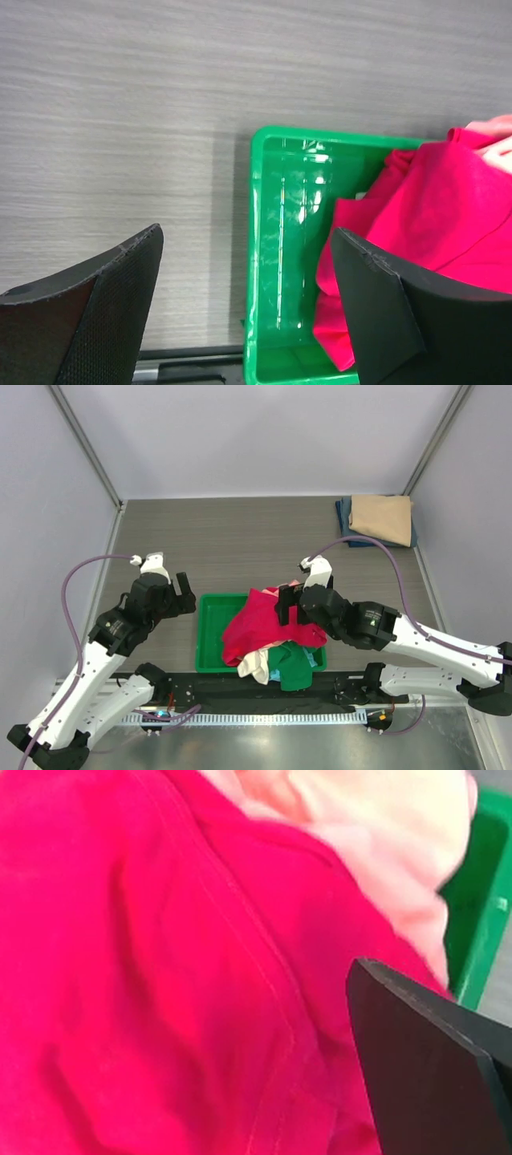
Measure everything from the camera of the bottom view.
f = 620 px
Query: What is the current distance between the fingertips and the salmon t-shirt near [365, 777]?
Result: 15.6 cm
